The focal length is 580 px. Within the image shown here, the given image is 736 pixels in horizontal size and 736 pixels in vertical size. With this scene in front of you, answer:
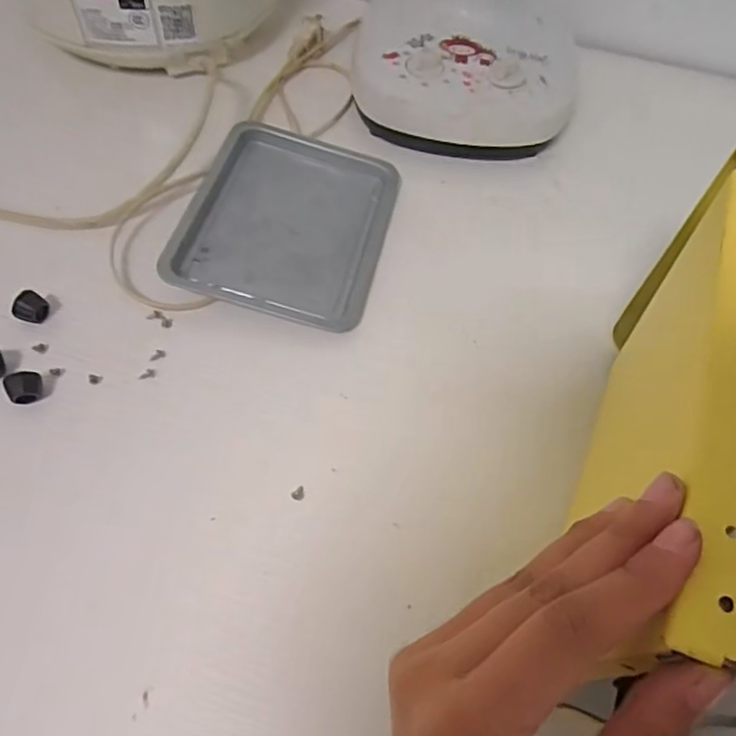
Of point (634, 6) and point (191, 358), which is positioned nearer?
point (191, 358)

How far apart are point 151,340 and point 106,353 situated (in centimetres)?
2.7

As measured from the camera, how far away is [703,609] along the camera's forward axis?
142mm

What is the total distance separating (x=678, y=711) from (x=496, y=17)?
0.546 metres

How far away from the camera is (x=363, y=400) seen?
1.156 ft

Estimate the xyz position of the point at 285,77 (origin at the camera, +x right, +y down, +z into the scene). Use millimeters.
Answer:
(-73, -258, 529)

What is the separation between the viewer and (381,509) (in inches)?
12.51

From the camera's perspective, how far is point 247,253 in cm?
40.2

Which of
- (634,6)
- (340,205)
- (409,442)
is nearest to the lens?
(409,442)

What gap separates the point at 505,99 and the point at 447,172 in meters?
0.068

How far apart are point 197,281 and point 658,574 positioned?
31.8cm

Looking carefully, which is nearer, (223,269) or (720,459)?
(720,459)

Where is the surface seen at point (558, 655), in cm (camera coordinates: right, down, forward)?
(4.6, 7.0, 13.8)

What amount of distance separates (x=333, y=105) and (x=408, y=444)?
0.324 m

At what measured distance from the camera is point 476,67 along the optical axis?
0.472 m

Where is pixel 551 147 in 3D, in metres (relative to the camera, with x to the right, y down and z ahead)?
(0.155, -0.187, 0.499)

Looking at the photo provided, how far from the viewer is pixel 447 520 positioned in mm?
317

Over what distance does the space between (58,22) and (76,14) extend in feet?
0.074

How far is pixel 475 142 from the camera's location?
17.95 inches

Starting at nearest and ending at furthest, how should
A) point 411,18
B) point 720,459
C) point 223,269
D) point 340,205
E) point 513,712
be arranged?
point 513,712 → point 720,459 → point 223,269 → point 340,205 → point 411,18

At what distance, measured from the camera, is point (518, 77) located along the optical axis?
1.531 feet

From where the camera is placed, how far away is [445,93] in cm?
45.6

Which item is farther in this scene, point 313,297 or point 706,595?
point 313,297
